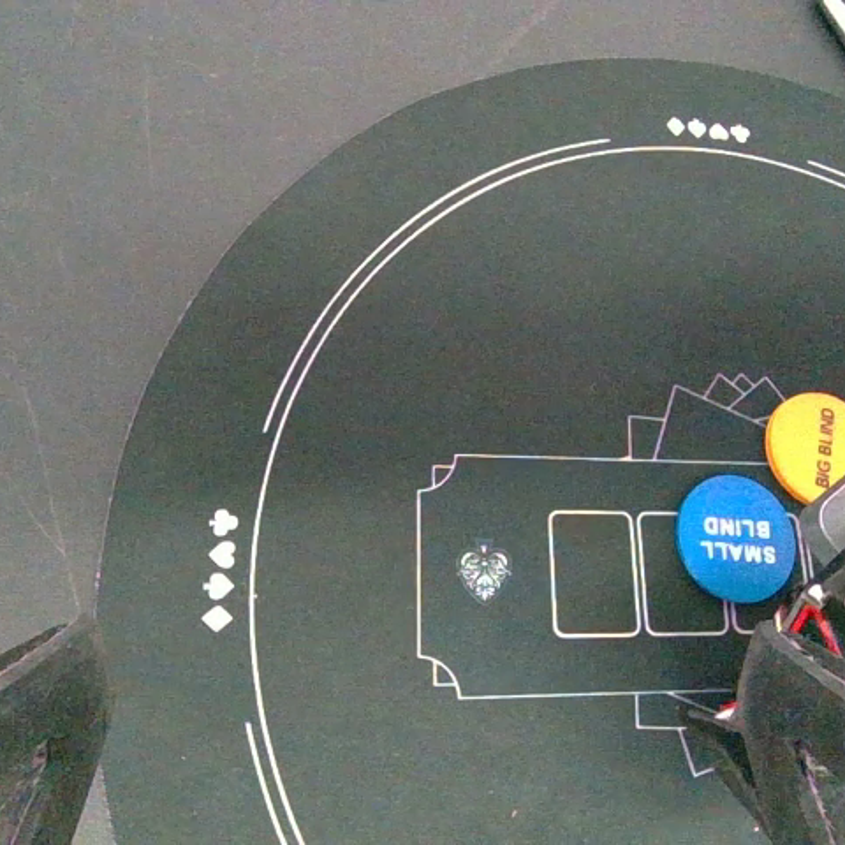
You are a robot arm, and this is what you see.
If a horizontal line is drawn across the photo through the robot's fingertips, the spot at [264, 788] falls below it.
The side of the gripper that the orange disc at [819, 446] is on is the right.
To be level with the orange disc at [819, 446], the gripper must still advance 0.180 m.
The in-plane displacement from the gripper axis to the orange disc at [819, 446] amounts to 0.159 m to the right and 0.057 m down.
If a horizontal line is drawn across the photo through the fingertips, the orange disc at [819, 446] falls above it.
